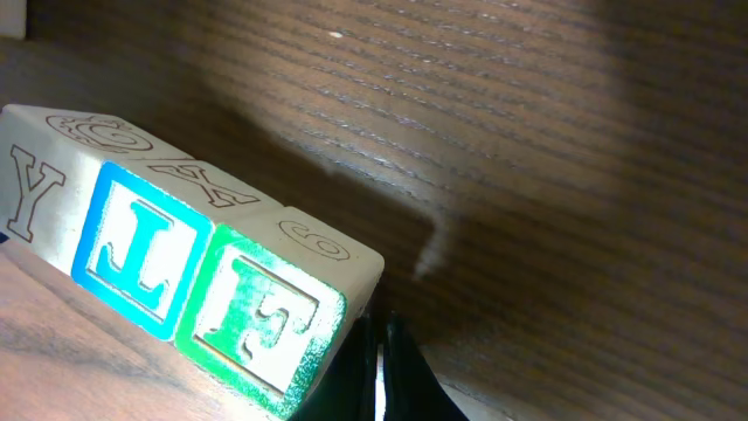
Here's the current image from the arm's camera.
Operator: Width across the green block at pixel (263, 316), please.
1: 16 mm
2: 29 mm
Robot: 2: 29 mm
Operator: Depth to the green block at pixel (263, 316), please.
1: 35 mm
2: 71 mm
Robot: 2: 71 mm
